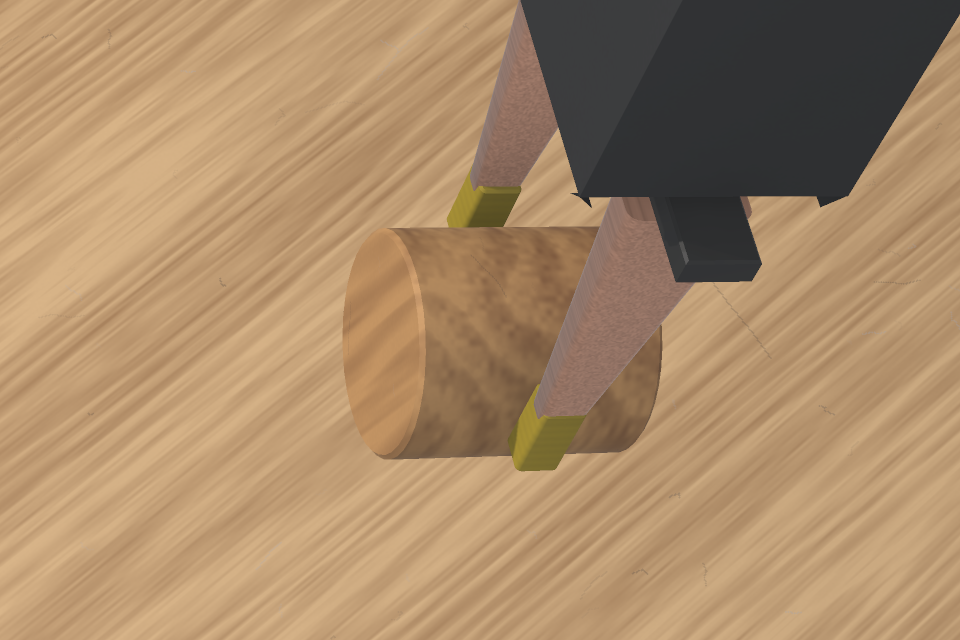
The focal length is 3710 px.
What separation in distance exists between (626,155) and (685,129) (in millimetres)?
10

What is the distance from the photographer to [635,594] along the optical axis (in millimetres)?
874

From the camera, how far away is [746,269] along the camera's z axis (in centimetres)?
61.5

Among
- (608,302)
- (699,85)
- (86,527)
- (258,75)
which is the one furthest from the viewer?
(258,75)

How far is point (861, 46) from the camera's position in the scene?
588 mm

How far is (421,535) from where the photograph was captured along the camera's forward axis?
880 millimetres

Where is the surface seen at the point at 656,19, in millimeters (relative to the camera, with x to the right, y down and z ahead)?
(27, -47, 576)

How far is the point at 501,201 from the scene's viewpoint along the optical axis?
2.310 feet

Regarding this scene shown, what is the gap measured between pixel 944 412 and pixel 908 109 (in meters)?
0.089

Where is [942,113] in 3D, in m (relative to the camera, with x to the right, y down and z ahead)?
(0.118, -0.053, 0.949)

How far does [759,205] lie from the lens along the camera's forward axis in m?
0.932

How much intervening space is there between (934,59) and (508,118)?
11.68 inches

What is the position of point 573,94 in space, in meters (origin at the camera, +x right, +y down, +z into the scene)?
(0.015, -0.037, 0.607)

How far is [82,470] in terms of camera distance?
34.89 inches

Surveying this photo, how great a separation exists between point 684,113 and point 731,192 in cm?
2.7

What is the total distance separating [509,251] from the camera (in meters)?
0.690

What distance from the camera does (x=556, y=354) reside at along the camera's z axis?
663 mm

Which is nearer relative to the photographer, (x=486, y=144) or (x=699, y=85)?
(x=699, y=85)

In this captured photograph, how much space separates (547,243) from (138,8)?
28.8 centimetres

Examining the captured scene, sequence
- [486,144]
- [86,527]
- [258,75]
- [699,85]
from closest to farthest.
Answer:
1. [699,85]
2. [486,144]
3. [86,527]
4. [258,75]

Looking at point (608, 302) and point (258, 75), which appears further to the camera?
point (258, 75)

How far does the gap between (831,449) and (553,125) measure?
0.229m
